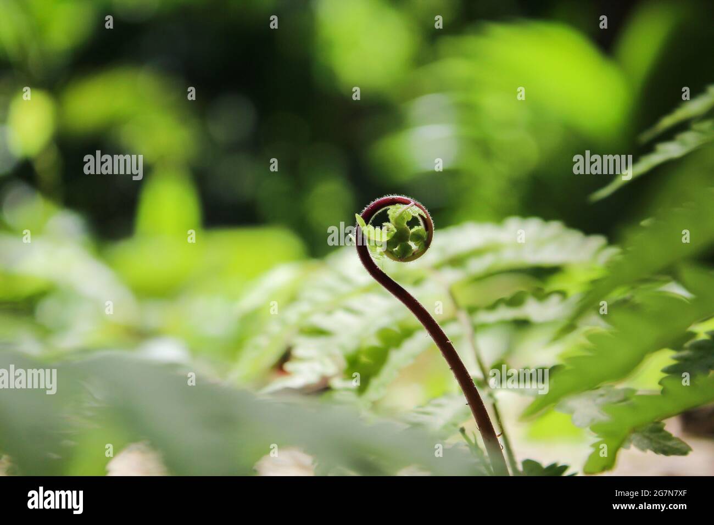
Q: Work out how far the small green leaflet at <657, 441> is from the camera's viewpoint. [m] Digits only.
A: 0.292
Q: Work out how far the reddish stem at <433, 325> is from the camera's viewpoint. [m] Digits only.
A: 0.285
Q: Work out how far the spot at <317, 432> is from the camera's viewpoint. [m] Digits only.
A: 0.278
